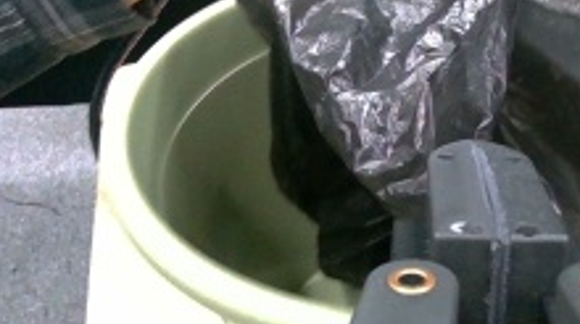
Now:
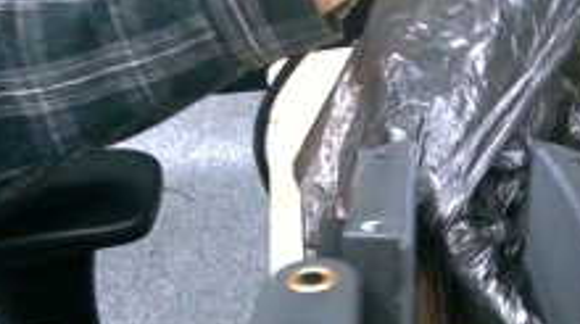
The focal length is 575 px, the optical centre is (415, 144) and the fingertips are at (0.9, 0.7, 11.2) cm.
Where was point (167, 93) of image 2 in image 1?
out of view
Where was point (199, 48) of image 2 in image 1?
[9, 35]
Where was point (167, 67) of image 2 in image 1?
out of view
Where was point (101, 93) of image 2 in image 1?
out of view
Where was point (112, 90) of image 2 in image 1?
out of view
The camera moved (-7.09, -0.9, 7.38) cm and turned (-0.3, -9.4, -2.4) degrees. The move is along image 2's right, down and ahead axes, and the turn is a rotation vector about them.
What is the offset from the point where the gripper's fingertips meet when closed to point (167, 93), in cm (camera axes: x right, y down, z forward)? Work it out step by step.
Same point in image 1: out of view, so can't triangulate
Depth ≈ 31.7 cm
Right of the camera = (x - centre x) · depth / focal length = (167 - 415) · 31.7 / 575 = -13.7 cm
Down from the camera = (y - centre y) · depth / focal length = (93 - 144) · 31.7 / 575 = -2.8 cm
Offset = (right, down, depth) - fingertips = (-13.7, -2.8, 31.7) - (0.9, 0.7, 11.2) = (-14.6, -3.5, 20.5) cm
Between the fingers? no
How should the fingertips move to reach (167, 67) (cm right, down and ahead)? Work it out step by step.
Same point in image 1: out of view, so can't triangulate
Depth ≈ 30.8 cm
Right of the camera = (x - centre x) · depth / focal length = (167 - 415) · 30.8 / 575 = -13.3 cm
Down from the camera = (y - centre y) · depth / focal length = (67 - 144) · 30.8 / 575 = -4.1 cm
Offset = (right, down, depth) - fingertips = (-13.3, -4.1, 30.8) - (0.9, 0.7, 11.2) = (-14.2, -4.8, 19.6) cm
Between the fingers? no
